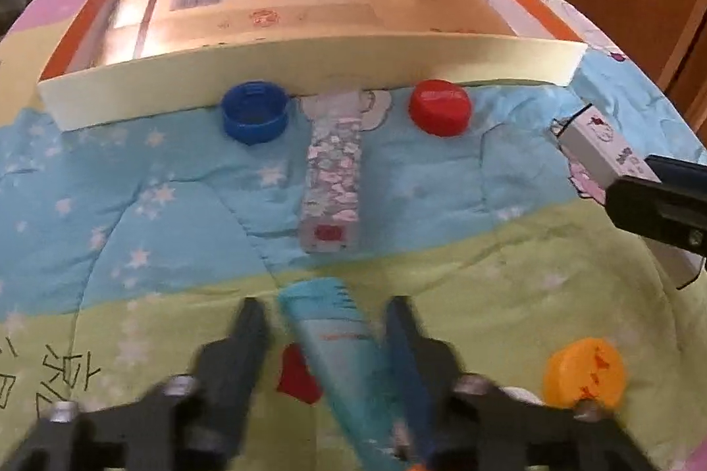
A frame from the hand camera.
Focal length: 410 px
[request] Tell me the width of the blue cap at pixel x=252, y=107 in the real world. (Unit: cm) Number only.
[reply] 3
